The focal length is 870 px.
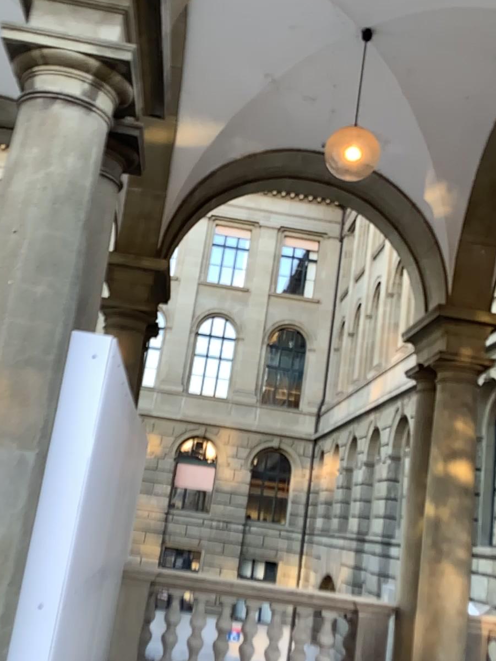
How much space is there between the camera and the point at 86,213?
3.40 m

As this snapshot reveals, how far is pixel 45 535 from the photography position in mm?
3240

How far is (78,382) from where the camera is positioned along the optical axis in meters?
3.46

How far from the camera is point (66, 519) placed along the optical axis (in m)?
3.33

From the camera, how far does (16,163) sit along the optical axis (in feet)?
10.5

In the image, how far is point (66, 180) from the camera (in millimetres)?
3259

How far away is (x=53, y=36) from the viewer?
3286 millimetres

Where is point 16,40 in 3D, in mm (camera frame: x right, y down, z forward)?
(-896, -1122, 3304)

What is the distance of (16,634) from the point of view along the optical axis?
3.06 meters

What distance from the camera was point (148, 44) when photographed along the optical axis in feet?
11.6
